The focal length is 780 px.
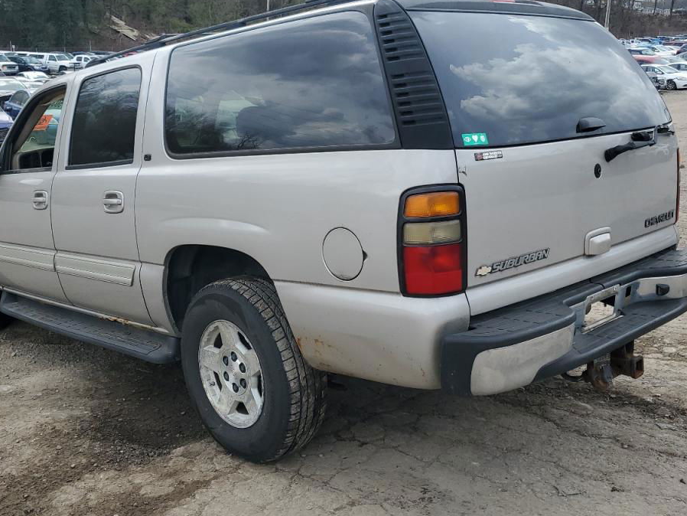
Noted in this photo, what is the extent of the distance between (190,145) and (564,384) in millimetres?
2470

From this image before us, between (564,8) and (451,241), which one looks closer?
(451,241)

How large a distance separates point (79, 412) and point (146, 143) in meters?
1.61

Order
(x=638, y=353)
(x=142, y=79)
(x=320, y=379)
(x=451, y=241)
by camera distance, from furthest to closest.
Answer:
(x=638, y=353), (x=142, y=79), (x=320, y=379), (x=451, y=241)

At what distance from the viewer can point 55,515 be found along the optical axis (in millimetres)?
3305

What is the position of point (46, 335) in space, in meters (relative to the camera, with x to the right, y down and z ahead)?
(-2.27, 0.59, 5.82)

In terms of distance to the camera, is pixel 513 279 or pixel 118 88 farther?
pixel 118 88

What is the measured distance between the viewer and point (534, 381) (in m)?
3.04

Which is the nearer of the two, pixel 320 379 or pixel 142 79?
pixel 320 379

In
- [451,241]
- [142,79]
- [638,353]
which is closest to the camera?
[451,241]

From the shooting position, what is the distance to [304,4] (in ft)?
11.9

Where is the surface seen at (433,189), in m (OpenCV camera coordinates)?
(0.33, -0.25, 2.89)

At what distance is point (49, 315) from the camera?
4987mm

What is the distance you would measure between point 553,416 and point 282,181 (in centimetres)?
193

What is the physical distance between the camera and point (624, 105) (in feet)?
12.3

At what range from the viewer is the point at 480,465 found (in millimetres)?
3589

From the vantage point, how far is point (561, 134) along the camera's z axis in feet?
10.9

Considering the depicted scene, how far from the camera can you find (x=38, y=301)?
17.0ft

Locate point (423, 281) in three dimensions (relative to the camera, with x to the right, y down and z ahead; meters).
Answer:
(0.29, 0.09, 2.92)

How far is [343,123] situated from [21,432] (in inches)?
97.3

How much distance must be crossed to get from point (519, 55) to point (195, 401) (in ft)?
7.31

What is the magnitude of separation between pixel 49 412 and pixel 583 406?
2.95 metres

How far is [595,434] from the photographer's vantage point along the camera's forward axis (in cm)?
389
